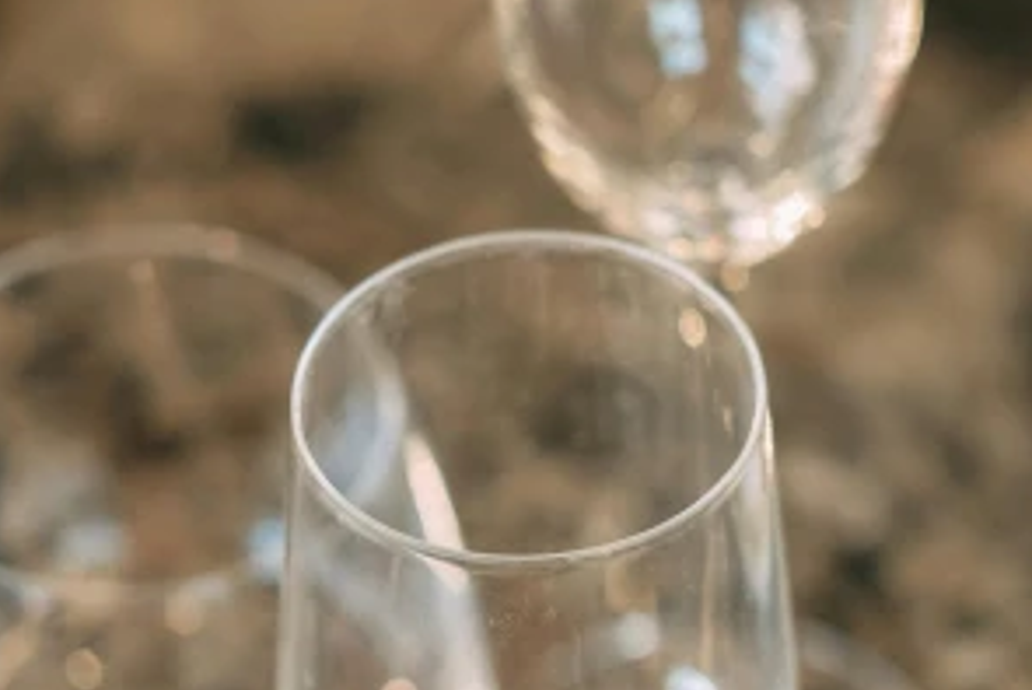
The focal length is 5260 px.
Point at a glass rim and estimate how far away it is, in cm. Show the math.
Location: (554, 555)
Edge pixels: (292, 418), (767, 387)
Apparent size = √((767 - 292)² + (418 - 387)²) = 476 px
Physical size ≈ 5.2 cm
Depth = focal length · physical size / apparent size = 5260 · 5.2 / 476 = 57.5 cm
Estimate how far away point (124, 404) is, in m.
0.738
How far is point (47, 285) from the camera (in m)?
0.724
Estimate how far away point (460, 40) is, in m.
0.831
